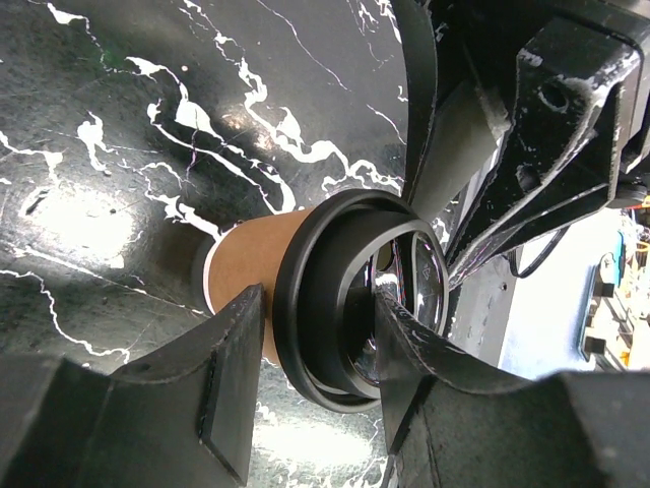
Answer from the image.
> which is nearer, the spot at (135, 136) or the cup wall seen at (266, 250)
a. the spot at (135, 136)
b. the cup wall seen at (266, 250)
b
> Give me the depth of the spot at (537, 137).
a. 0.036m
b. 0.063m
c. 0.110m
c
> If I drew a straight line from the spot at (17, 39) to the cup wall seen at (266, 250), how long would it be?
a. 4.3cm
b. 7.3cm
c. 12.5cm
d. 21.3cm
c
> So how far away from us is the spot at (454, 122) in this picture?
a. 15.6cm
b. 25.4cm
a
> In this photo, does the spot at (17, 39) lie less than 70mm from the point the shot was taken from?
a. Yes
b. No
b
